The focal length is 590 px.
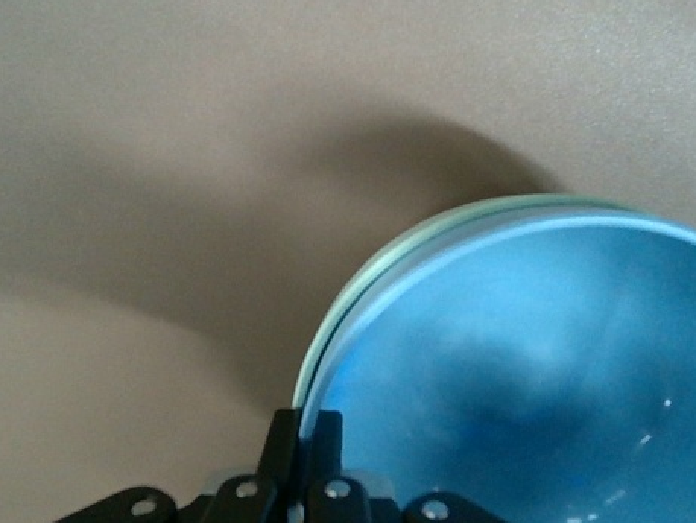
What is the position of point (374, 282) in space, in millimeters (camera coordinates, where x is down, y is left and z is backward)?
(5, -7, -149)

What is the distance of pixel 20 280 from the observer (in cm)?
20.3

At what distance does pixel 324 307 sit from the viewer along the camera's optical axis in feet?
0.687

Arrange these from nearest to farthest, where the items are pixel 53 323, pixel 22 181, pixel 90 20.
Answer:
pixel 90 20 < pixel 22 181 < pixel 53 323

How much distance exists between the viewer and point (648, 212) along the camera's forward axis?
0.197 meters

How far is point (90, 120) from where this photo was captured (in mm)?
180

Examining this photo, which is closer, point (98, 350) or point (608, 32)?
point (608, 32)

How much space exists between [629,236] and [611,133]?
3.8cm

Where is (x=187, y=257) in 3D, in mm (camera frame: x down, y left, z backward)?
(-1, 55, -201)

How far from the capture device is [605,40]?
173 mm

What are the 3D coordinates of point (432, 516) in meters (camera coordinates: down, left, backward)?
(0.047, -0.016, -0.110)

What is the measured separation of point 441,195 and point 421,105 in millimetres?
30

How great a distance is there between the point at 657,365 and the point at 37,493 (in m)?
0.242

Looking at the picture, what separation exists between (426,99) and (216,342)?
0.371 feet

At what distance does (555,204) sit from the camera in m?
0.166

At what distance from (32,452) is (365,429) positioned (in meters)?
0.141

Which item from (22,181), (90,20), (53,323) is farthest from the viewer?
(53,323)

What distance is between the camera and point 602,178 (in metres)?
0.192

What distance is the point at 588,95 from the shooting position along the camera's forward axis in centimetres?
18.0

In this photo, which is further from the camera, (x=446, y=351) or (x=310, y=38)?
(x=446, y=351)

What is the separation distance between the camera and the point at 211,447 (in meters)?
0.236

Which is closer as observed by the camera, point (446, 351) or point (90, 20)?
point (90, 20)

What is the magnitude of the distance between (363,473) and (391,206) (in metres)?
0.087
